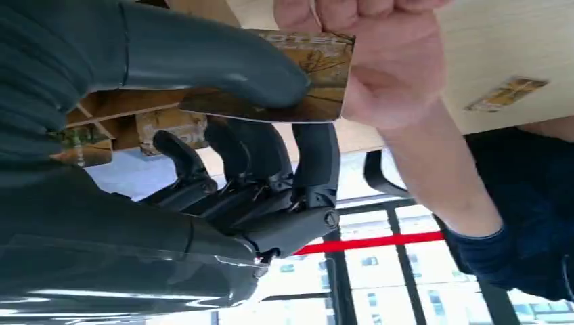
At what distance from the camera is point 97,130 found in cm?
23.6

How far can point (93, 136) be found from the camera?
0.772ft

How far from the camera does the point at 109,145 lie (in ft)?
0.769

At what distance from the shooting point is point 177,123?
0.237 metres

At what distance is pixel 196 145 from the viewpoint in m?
0.231

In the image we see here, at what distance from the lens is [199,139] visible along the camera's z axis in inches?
9.14

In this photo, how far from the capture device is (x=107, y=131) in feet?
0.766

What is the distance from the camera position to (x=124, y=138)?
0.787ft

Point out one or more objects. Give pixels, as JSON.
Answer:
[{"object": "gold-and-brown card", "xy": [318, 74]}]
